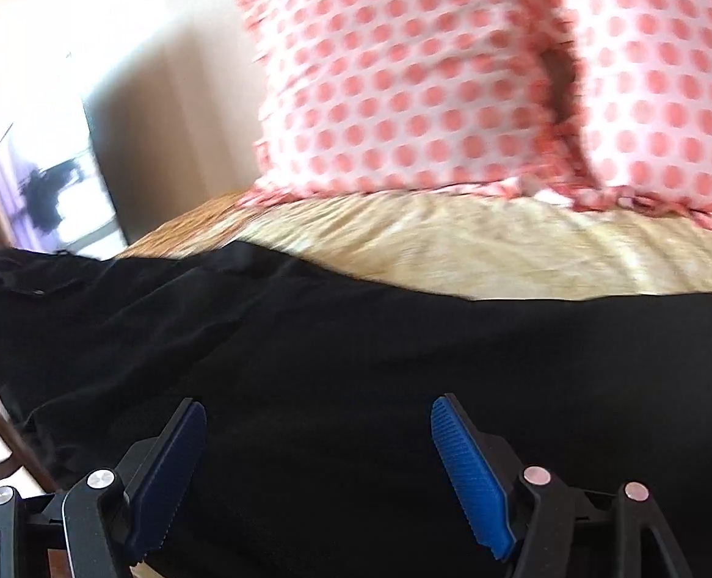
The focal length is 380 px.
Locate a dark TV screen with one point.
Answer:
(51, 196)

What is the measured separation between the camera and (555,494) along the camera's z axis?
0.065 meters

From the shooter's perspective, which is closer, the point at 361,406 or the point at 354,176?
the point at 361,406

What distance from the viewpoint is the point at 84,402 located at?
189 mm

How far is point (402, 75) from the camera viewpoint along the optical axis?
0.431 metres

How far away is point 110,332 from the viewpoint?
267 mm

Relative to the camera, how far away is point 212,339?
0.241 metres

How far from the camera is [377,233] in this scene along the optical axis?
1.257 feet

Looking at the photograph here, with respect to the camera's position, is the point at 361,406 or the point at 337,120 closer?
the point at 361,406

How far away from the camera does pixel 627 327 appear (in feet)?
0.555

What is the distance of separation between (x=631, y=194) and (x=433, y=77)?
0.273 m

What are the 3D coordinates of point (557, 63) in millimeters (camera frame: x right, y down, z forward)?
(288, -315, 406)

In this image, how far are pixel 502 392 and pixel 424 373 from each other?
0.041 metres

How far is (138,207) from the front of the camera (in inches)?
38.69

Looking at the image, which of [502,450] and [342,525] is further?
[342,525]

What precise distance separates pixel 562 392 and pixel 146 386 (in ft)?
0.764

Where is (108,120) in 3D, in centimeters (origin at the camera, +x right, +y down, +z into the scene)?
(-71.3, -51.2, 86.4)

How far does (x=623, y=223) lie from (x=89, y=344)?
0.508 m
